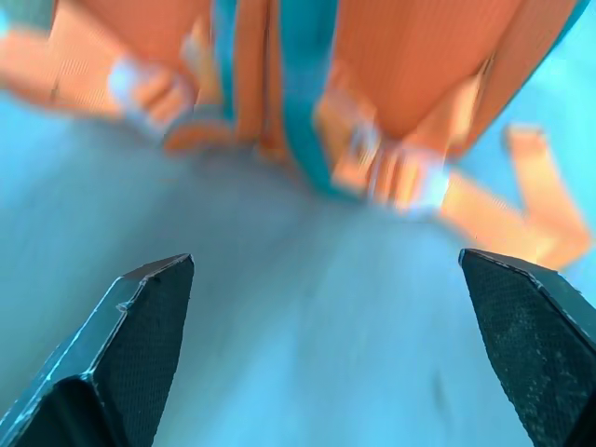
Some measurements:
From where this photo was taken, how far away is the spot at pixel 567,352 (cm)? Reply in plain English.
From the viewpoint of this photo, the spot at pixel 567,352 is 6.2 centimetres away.
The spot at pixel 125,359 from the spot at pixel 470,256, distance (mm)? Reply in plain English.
The direct distance between the spot at pixel 125,359 and the spot at pixel 470,256 works out to 86 millimetres.
